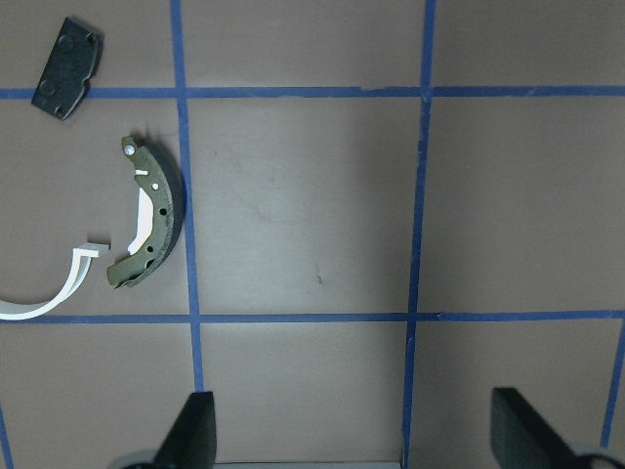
Which is more close to camera, the point at (213, 419) or the point at (214, 330)? Reply in plain English. Answer: That's the point at (213, 419).
Measure the point at (455, 305) to the point at (214, 330), straight line. Reply in plain English. Answer: Looks like 10.6 in.
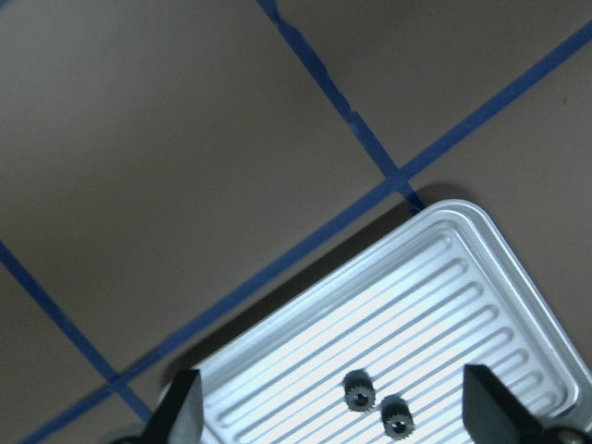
Measure the point at (351, 425) to the point at (108, 47), straight line. Reply in plain English. Answer: Looks like 12.0 in.
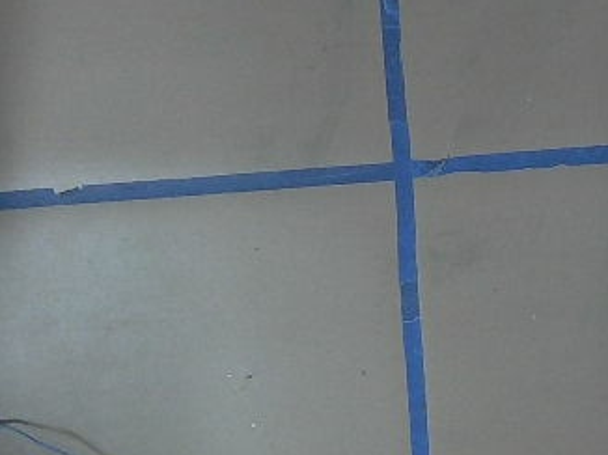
Measure the point at (545, 140) to the point at (250, 442), straight line. Reply in plain English. Answer: Looks like 9.3 in.
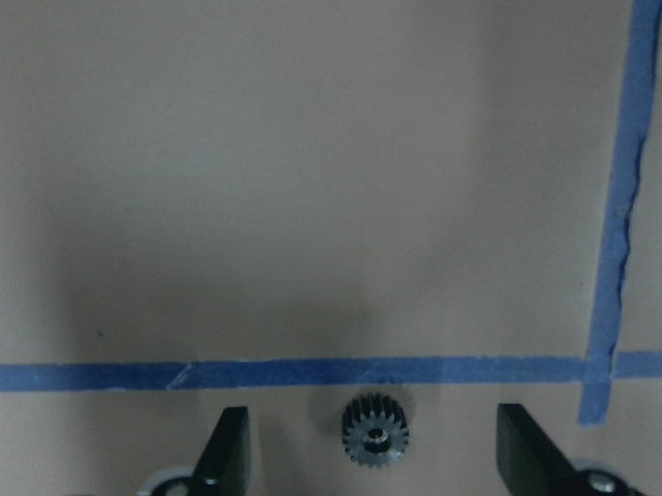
Measure the point at (555, 106) to the point at (304, 475), straight line. Reply in plain English. Answer: Looks like 5.7 in.
